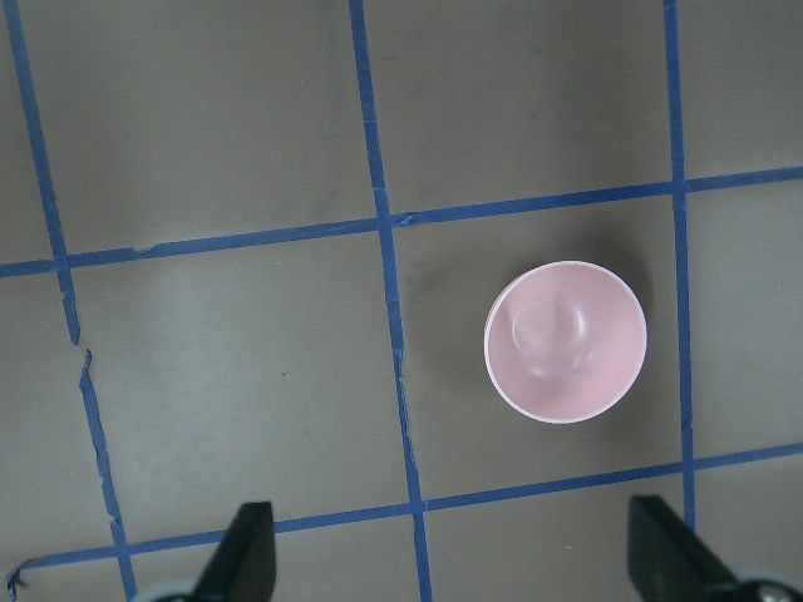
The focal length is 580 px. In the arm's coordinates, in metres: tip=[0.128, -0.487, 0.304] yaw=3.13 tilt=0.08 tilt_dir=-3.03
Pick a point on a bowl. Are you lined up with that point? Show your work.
Bowl: pixel (565, 326)
Where the gripper would land: (391, 340)
Error right in the picture ≈ 0.140 m
Error up in the picture ≈ 0.007 m
Picture right, in the arm's axes = (cos(yaw), sin(yaw)) = (cos(3.13), sin(3.13)) = (-1.000, 0.012)
Picture up, in the arm's axes = (-sin(yaw), cos(yaw)) = (-0.012, -1.000)
Move = error right × picture right + error up × picture up = 0.140 × (-1.000, 0.012) + 0.007 × (-0.012, -1.000) = (-0.140, -0.005) m
New position = tip + move = (0.128, -0.487) + (-0.140, -0.005) = (-0.012, -0.492) m
Length of the move = √((-0.140)² + (-0.005)²) = 0.140 m
Lined up (within 0.02 m)? 0.140 ≥ 0.02, so no
